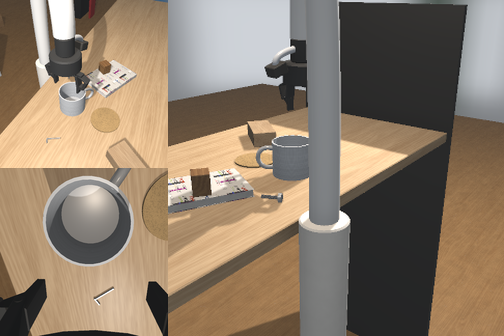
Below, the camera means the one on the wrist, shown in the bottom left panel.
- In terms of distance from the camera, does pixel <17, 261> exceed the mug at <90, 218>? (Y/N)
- Y
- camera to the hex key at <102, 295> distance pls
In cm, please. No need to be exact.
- 27 cm
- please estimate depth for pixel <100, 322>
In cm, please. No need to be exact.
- 29 cm
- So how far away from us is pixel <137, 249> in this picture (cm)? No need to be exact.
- 24 cm
